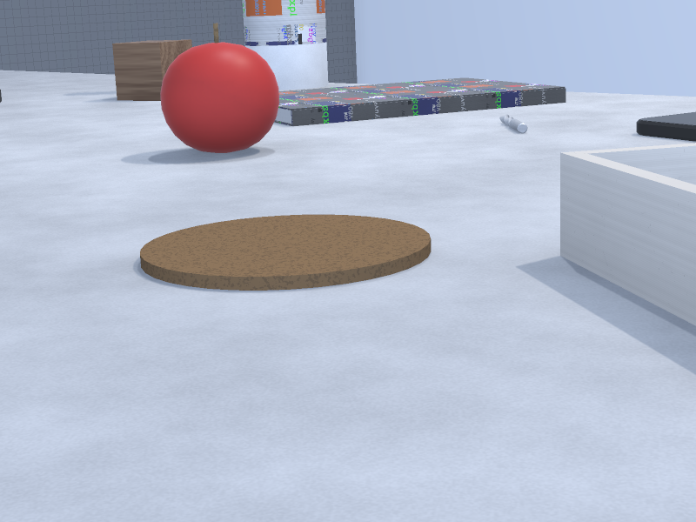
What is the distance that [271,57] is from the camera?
102.5cm

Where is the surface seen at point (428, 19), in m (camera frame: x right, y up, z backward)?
(0.369, 1.107, -5.197)

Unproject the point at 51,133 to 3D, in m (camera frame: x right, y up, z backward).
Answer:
(-0.195, 0.084, -0.745)

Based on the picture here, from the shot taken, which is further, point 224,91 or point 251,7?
point 251,7

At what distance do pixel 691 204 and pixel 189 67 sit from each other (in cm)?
36.8

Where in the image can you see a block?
(144, 67)

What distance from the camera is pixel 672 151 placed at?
0.338m

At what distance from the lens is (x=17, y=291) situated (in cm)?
32.7

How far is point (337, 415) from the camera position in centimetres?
21.9

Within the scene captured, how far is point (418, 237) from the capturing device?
0.358 m

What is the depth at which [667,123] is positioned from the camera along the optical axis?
0.596 meters

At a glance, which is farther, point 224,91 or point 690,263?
point 224,91

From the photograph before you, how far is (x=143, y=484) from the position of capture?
0.191 m

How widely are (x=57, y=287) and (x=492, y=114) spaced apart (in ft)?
1.544

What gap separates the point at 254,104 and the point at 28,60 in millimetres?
3939

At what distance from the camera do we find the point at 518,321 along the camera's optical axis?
0.277m

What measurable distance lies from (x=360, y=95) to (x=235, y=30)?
430.7cm

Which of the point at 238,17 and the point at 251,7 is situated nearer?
the point at 251,7
